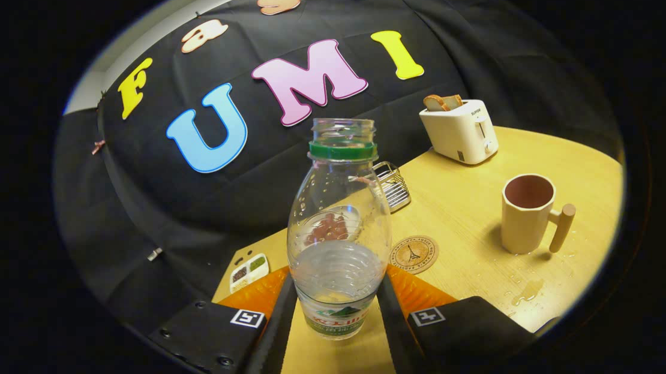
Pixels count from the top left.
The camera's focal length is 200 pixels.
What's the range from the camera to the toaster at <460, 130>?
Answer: 40.6 centimeters or so.
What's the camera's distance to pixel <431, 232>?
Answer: Roughly 34.1 centimeters from the viewpoint.
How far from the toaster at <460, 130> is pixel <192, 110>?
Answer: I get 94.6 centimeters.
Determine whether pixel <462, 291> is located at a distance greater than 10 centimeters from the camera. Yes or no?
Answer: Yes.
